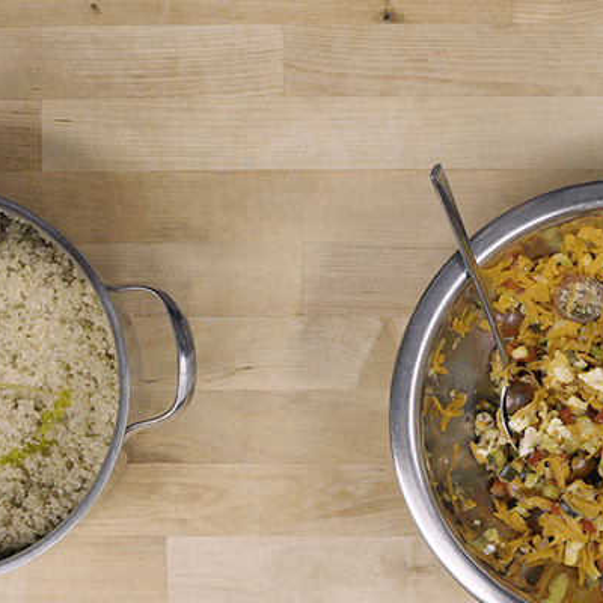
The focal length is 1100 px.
Q: how far away is the metal spoon @ 478,284 from the pot rim @ 77,510
A: ~10.6 inches
Q: Depth of the metal spoon from the viewer?
A: ~25.5 inches
